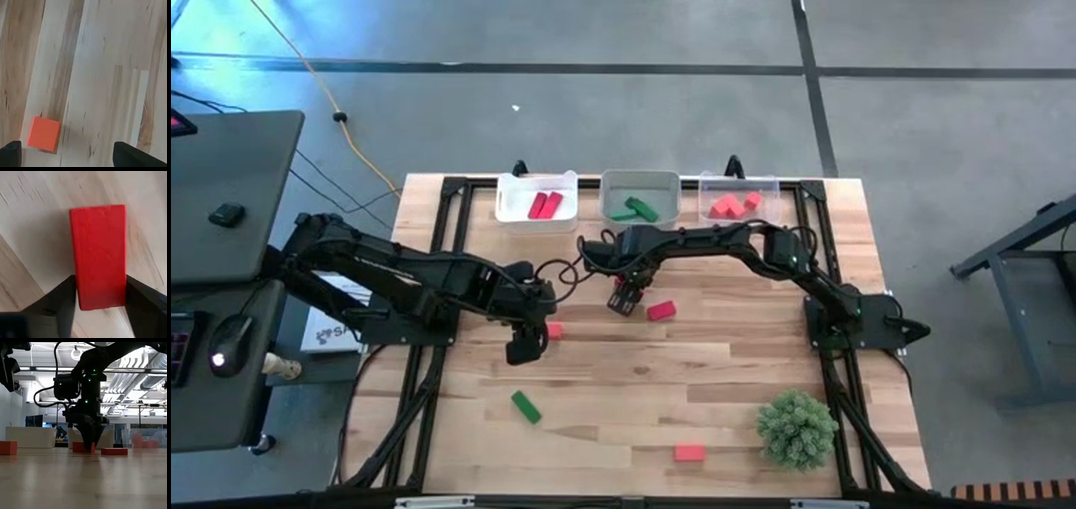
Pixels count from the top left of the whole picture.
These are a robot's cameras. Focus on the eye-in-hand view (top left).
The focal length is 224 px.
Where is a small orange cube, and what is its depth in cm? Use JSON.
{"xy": [43, 134], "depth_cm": 22.6}
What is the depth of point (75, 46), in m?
0.26
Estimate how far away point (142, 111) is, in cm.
25.6
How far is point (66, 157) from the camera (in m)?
0.25
